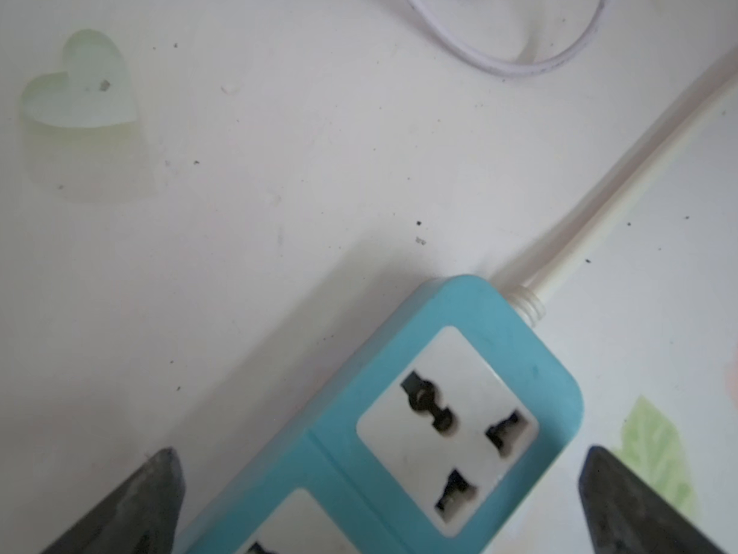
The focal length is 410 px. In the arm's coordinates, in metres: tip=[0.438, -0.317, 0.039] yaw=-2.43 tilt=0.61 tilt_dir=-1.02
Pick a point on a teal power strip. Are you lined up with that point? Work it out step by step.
Teal power strip: at (447, 433)
Spot straight below the gripper: (385, 466)
Gap right in the image ≈ 0.017 m
Gap up in the image ≈ 0.007 m
Image right, in the arm's axes = (cos(yaw), sin(yaw)) = (cos(-2.43), sin(-2.43)) = (-0.757, -0.653)
Image up, in the arm's axes = (-sin(yaw), cos(yaw)) = (0.653, -0.757)
Move = gap right * image right + gap up * image up = 0.017 * (-0.757, -0.653) + 0.007 * (0.653, -0.757) = (-0.008, -0.016) m
Goal = tip + move = (0.438, -0.317) + (-0.008, -0.016) = (0.430, -0.333) m
Length of the move = sqrt((-0.008)^2 + (-0.016)^2) = 0.018 m
Lined up (within 0.02 m)? 0.018 < 0.02, so yes
